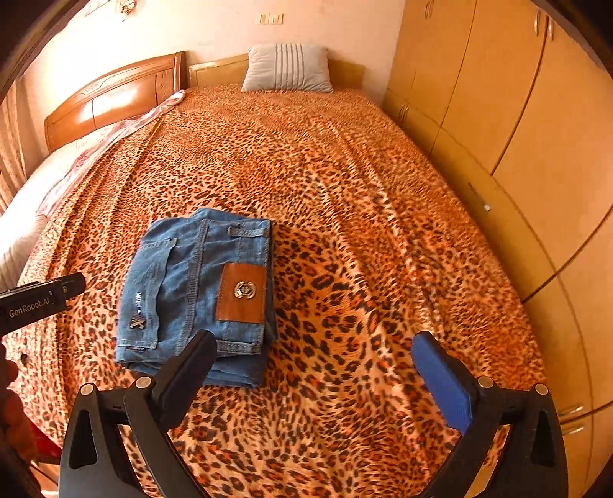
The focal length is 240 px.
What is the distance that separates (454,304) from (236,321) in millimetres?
329

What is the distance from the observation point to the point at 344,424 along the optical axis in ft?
0.727

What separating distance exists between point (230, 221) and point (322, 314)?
196 mm

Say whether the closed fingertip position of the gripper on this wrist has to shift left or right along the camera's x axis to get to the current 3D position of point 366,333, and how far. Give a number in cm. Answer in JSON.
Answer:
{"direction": "right", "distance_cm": 6.9}

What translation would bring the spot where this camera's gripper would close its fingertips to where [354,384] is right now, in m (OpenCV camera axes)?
(0.049, 0.108, 0.124)

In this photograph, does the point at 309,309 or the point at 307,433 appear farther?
the point at 309,309

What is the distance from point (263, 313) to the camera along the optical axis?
0.257 m

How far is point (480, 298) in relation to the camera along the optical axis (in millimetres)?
346

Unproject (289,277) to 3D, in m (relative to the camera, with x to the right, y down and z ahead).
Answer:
(-0.033, 0.019, 0.332)

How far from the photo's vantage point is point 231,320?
0.243 m

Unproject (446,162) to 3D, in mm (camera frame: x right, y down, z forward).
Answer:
(596, -452, 862)

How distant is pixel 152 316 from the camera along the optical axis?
22.6cm

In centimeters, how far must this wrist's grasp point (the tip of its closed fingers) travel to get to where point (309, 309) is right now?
17.9

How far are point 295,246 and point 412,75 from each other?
4.608ft

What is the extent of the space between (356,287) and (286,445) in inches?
8.88

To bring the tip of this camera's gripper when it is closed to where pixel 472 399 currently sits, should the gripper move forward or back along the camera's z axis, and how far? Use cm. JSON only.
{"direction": "back", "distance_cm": 7.1}

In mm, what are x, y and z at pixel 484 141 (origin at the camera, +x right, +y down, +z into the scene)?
(632, -452, 614)

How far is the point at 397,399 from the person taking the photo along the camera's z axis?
0.780 feet

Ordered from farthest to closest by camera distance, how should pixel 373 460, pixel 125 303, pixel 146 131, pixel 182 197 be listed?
pixel 146 131 > pixel 182 197 > pixel 125 303 > pixel 373 460

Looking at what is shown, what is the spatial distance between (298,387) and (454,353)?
0.226 meters

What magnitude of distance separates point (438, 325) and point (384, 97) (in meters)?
1.770

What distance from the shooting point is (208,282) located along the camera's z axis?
0.265 meters

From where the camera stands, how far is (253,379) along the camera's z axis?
225 mm

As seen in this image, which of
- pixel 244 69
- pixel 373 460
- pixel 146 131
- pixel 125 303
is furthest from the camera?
pixel 244 69

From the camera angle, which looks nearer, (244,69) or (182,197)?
(182,197)

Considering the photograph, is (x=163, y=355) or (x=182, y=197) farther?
(x=182, y=197)

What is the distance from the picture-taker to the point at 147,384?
64 millimetres
